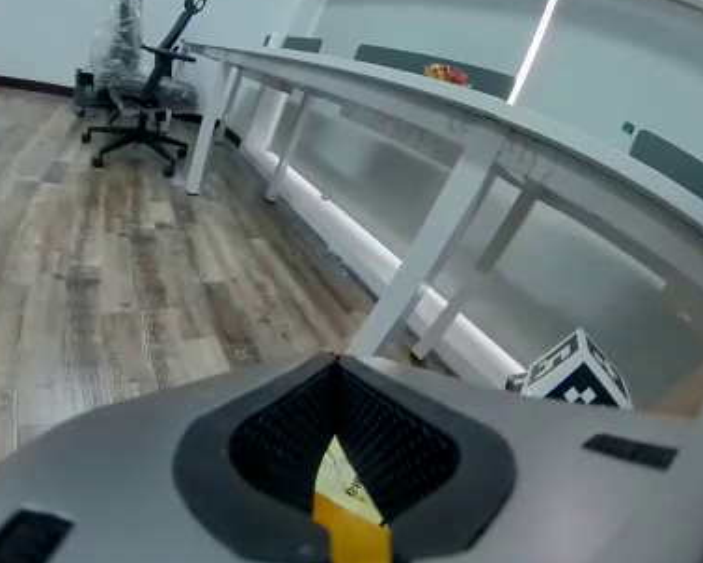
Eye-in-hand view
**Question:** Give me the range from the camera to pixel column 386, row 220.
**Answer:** Approx. 1.49 meters.

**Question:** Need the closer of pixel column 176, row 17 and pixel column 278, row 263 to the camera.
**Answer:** Pixel column 278, row 263.

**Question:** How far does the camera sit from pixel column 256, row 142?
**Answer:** Approx. 2.14 meters.

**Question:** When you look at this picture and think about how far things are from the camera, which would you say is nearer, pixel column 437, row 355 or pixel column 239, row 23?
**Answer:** Pixel column 437, row 355.

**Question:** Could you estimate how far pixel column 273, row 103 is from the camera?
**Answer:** Approx. 1.96 meters.

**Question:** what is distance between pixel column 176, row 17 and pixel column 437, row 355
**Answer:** Approx. 3.19 meters.

